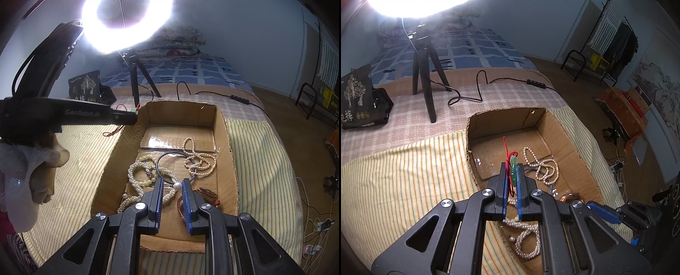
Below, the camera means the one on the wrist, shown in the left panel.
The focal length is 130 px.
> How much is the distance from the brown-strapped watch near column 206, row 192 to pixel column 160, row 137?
16.1 cm
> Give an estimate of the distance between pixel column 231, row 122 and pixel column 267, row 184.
18.2 cm
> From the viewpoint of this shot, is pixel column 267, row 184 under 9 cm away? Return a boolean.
false
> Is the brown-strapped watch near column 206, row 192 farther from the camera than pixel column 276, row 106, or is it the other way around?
pixel column 276, row 106
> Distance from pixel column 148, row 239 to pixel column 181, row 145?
18.3 cm
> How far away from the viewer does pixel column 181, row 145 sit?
26.3 cm
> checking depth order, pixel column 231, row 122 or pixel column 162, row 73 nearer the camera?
pixel column 231, row 122
